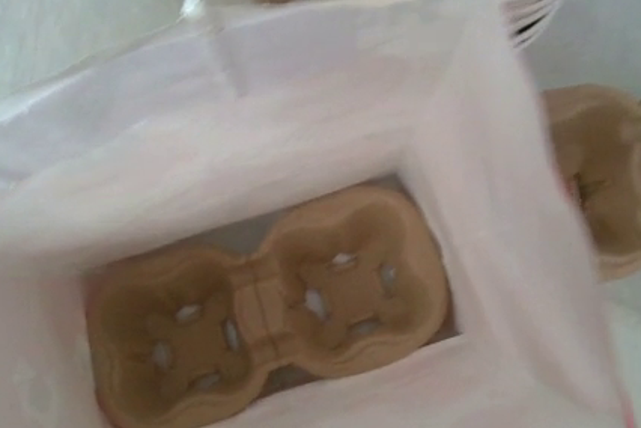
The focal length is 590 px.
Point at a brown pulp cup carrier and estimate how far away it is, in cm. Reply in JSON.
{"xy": [339, 294], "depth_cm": 39.0}
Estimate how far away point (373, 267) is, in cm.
39.0
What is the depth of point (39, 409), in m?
0.269
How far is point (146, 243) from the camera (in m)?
0.339
